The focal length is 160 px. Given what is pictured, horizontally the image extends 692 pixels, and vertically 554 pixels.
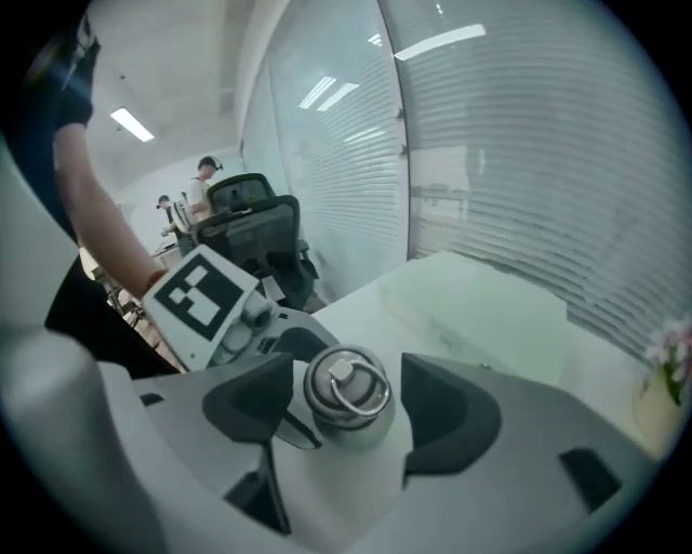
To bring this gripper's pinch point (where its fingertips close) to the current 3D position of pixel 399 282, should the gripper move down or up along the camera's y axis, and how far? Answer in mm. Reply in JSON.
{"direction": "up", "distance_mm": 38}

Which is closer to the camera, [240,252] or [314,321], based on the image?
[314,321]

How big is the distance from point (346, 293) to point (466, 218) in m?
0.824

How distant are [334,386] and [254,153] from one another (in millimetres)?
2597

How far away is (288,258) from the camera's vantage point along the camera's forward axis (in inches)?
33.25

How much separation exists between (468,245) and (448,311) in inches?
9.63

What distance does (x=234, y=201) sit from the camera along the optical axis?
531 mm

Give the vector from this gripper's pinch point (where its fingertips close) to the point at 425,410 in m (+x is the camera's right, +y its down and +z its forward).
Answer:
(0.046, 0.014, -0.045)

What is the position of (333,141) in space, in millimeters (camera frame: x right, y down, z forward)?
(-54, -564, 573)

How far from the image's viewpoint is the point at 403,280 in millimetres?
303

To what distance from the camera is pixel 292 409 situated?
177 millimetres

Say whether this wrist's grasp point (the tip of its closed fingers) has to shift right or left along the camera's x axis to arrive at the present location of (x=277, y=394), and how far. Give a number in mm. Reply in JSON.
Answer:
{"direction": "left", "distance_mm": 26}

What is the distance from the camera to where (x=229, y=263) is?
0.407ft

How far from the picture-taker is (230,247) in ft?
2.104

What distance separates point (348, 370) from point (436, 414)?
0.194 feet

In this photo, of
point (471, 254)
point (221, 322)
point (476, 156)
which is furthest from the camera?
point (471, 254)

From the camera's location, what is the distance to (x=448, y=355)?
20.0 cm

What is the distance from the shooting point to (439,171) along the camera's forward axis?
33.2 centimetres

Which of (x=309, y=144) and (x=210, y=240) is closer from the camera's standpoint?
(x=210, y=240)

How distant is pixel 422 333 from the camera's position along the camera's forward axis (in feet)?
0.793

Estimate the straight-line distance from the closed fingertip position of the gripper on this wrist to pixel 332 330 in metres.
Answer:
0.193

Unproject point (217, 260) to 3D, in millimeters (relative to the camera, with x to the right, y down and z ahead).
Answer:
(-108, -13, 116)

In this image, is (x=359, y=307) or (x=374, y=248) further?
(x=374, y=248)

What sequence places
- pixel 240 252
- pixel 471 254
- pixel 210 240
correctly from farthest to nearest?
pixel 240 252, pixel 210 240, pixel 471 254

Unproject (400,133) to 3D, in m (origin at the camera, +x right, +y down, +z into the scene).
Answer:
(0.149, -0.388, 0.352)

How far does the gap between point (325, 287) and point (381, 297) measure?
1.022m

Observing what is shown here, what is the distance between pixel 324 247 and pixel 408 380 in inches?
40.54
